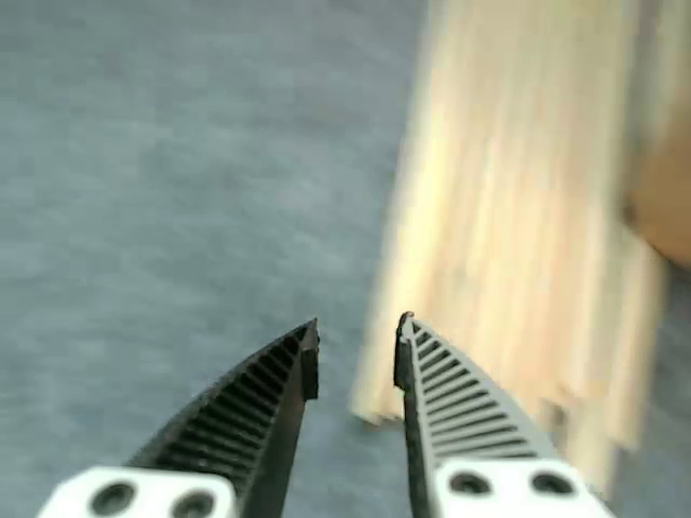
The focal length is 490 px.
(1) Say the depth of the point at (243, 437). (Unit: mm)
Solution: 90 mm from the camera.
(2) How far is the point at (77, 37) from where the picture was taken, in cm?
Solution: It's 26.7 cm away.
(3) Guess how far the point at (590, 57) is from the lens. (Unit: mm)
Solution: Around 192 mm.
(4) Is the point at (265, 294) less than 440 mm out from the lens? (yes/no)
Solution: Yes.
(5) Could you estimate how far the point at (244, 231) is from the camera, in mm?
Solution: 198 mm, roughly.
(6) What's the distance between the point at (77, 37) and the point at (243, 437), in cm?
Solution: Straight line: 26.7 cm.
